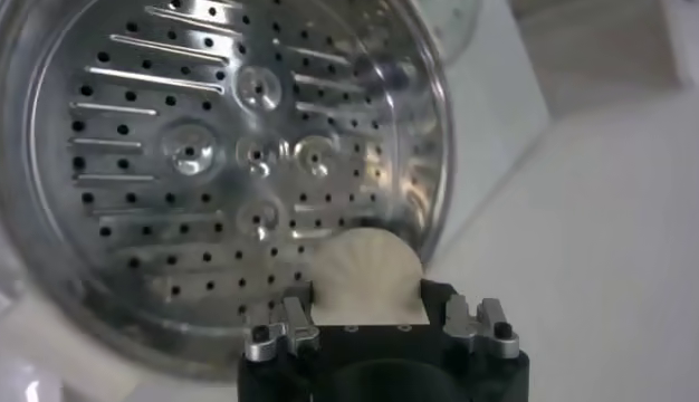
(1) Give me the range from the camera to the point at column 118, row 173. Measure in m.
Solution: Around 0.248 m.
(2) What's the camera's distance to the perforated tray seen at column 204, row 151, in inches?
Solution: Roughly 10.9 in.
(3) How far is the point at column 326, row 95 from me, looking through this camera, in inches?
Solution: The point at column 326, row 95 sits about 13.0 in away.
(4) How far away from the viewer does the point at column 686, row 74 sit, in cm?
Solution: It's about 60.2 cm away.
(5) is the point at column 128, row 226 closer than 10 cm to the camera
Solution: No
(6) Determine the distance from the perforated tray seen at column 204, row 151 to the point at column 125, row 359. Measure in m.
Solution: My estimate is 0.146 m.
